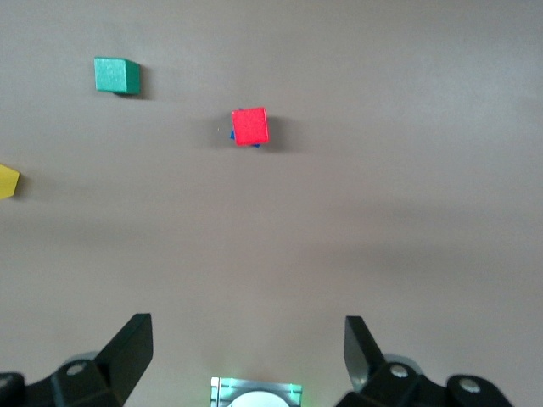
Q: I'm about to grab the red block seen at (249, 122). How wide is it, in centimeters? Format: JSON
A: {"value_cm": 4.8}
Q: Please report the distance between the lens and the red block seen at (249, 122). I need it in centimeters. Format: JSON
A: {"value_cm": 47.5}
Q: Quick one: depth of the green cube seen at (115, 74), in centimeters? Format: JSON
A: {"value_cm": 50.2}
